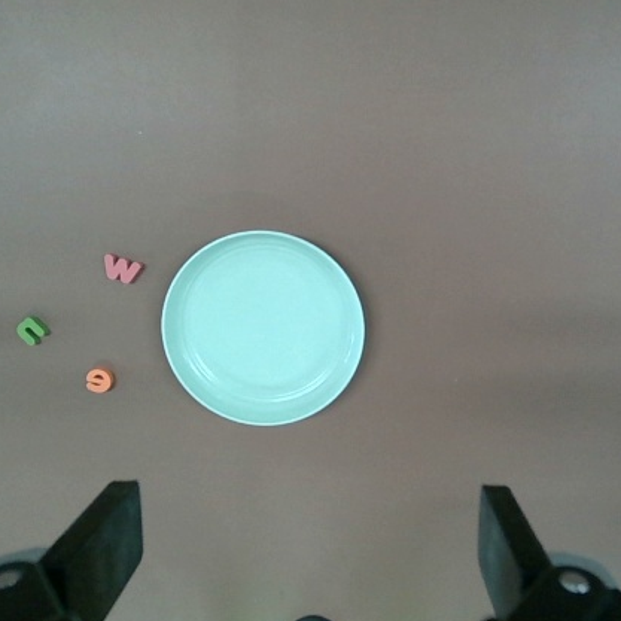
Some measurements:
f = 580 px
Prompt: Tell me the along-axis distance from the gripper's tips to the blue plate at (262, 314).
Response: 42.2 cm

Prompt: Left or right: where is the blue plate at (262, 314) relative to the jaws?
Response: left

